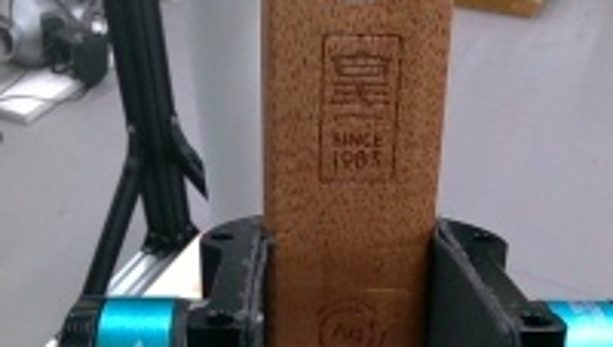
Which one is closer up, the spot at (467, 194) or the spot at (583, 115)? Answer in a sentence.
The spot at (467, 194) is nearer.

How far back from the lens is the spot at (102, 133)? Answer in a sentence.
The spot at (102, 133) sits about 2.05 m away.

If I'm looking through this camera, how far away is the spot at (537, 59)? Tell me briefly.
2.39 m, roughly.

What's the camera depth reading for the spot at (519, 179)? Tell me briefly.
Roughly 1.81 m.

how far the spot at (467, 194) from the spot at (583, 115)
Tell me briefly.
Somewhere around 0.57 m.

Say which is more distant from the camera: the spot at (449, 213) or the spot at (476, 75). Answer in a sentence.
The spot at (476, 75), it's more distant.

